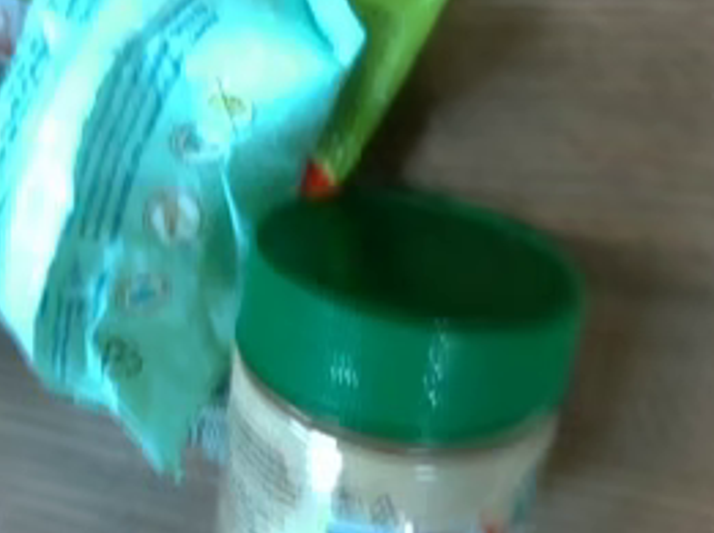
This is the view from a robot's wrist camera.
1. width of the green ribbed lid at 411,296? Report lengths in centimetres. Answer in JSON.
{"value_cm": 6.3}
